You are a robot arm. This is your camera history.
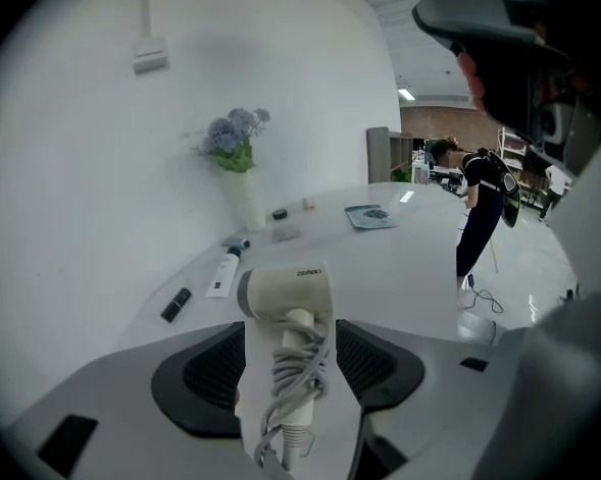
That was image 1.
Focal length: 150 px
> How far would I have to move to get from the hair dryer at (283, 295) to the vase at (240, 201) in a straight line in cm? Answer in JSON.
{"answer_cm": 33.9}
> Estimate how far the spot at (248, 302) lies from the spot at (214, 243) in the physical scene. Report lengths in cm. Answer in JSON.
{"answer_cm": 33.0}
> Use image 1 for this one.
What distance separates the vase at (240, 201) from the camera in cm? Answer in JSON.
{"answer_cm": 41.3}
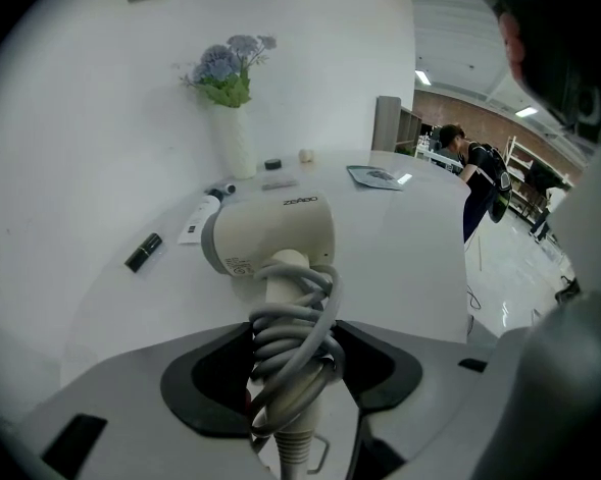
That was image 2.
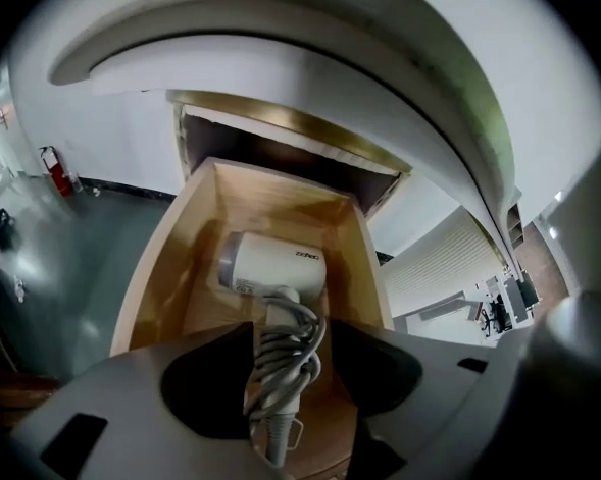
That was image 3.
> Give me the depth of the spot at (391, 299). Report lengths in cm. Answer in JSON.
{"answer_cm": 66.9}
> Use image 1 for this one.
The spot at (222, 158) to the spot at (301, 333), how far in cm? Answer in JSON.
{"answer_cm": 38.0}
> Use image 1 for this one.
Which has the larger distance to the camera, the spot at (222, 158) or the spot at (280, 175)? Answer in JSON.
{"answer": "spot at (280, 175)"}
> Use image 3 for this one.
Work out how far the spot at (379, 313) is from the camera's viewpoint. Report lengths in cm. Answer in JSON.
{"answer_cm": 14.4}
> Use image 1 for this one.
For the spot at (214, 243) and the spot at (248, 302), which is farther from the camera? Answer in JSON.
{"answer": "spot at (214, 243)"}
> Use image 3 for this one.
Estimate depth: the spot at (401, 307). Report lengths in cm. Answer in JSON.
{"answer_cm": 63.7}
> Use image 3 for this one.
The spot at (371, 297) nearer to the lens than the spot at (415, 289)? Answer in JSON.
{"answer": true}
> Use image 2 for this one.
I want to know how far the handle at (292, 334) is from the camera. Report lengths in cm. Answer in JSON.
{"answer_cm": 8.3}
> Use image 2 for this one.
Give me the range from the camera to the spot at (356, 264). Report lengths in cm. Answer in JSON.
{"answer_cm": 17.5}
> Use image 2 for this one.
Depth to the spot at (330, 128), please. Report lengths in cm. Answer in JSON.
{"answer_cm": 56.8}
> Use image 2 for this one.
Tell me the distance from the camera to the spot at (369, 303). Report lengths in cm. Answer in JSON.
{"answer_cm": 13.9}
